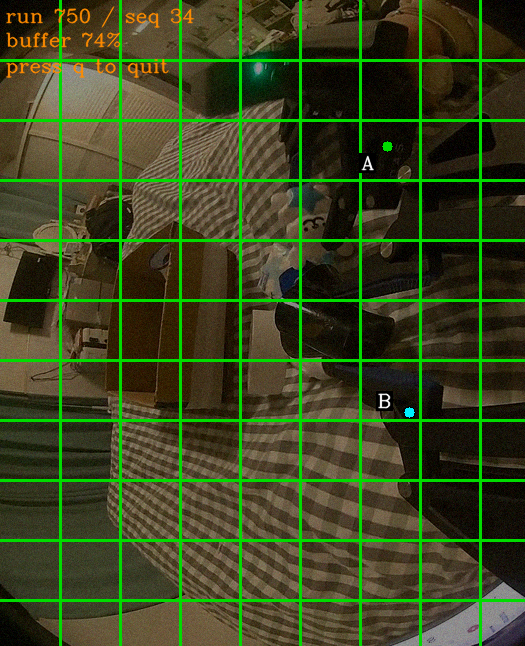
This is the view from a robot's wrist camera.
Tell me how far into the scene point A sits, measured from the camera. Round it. Estimated at 9 centimetres.
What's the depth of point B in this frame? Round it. Approximately 7 centimetres.
